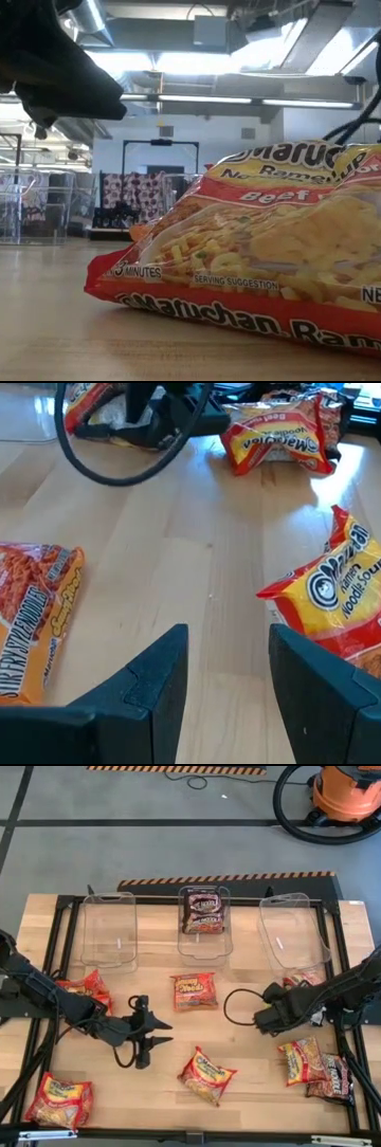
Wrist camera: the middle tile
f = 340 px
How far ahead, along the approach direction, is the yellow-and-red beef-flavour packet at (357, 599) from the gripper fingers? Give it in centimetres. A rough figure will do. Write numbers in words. ten centimetres
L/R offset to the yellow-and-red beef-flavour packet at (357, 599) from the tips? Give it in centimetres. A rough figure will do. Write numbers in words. right nine centimetres
